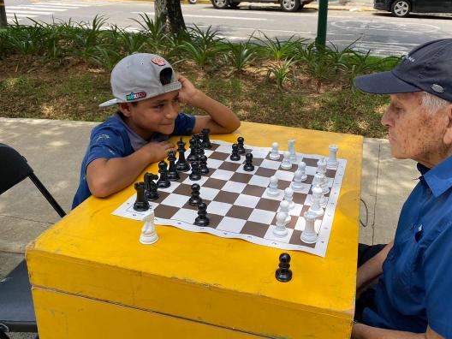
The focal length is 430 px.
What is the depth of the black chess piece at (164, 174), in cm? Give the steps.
Edge pixels: (163, 160), (163, 188)
Physical span ~ 12.7 cm
Span in the image = 188 - 160 = 28 px
Depth = focal length * physical span / span in the image = 430 * 12.7 / 28 = 195.0 cm
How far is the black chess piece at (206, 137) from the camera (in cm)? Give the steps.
Edge pixels: (205, 128), (207, 149)
Physical span ~ 11.6 cm
Span in the image = sqrt((207 - 205)**2 + (149 - 128)**2) = 21 px
Depth = focal length * physical span / span in the image = 430 * 11.6 / 21 = 237.5 cm
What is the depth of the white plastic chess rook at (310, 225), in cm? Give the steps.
Edge pixels: (313, 211), (307, 243)
Physical span ~ 12.3 cm
Span in the image = sqrt((313 - 307)**2 + (243 - 211)**2) = 33 px
Depth = focal length * physical span / span in the image = 430 * 12.3 / 33 = 160.3 cm
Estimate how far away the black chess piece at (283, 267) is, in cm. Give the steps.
Edge pixels: (283, 252), (283, 282)
Physical span ~ 9.8 cm
Span in the image = 282 - 252 = 30 px
Depth = focal length * physical span / span in the image = 430 * 9.8 / 30 = 140.5 cm
